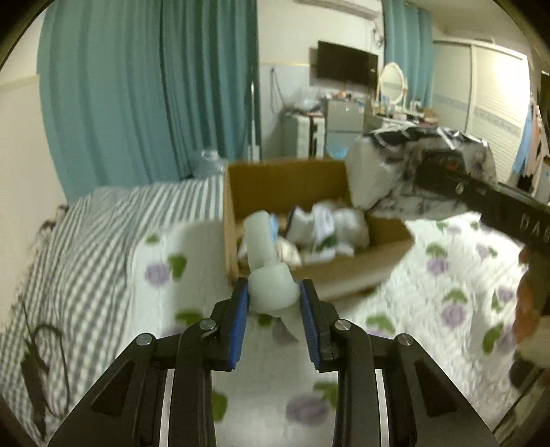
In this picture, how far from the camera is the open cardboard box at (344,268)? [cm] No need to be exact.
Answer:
About 20 cm
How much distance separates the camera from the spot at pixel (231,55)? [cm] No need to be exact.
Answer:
About 147 cm
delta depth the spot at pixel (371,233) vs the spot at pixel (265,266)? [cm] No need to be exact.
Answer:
About 19 cm
